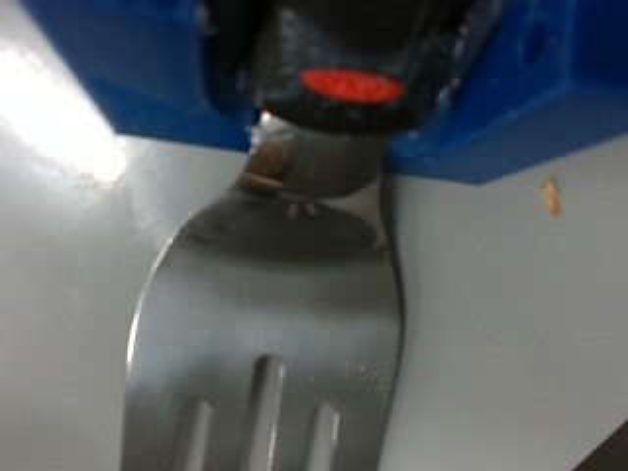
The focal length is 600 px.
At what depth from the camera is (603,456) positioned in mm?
112

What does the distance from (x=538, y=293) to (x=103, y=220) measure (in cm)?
7.2

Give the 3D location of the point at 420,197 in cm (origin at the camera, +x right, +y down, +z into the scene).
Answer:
(1.6, -0.6, 9.6)

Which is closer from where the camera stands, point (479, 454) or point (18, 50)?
point (18, 50)

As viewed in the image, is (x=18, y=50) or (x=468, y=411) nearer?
(x=18, y=50)

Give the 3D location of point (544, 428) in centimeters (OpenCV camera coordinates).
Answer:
(4.0, 3.5, 10.9)

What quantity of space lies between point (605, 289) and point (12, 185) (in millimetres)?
97

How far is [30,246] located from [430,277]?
0.064 m

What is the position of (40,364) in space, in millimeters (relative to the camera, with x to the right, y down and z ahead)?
(-46, 21, 97)

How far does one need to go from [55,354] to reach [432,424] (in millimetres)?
65

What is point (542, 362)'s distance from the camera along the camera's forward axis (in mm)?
106

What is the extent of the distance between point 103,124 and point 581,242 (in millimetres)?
79

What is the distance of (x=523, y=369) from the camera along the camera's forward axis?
0.347 feet

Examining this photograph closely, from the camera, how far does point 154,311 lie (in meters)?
0.098

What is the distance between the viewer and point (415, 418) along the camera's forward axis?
10.7 cm

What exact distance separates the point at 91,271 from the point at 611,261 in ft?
0.279

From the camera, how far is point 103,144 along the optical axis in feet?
0.299

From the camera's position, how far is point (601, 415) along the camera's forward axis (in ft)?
0.358

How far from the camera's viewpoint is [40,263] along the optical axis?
0.308 feet

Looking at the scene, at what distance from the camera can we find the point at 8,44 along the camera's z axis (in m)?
0.086
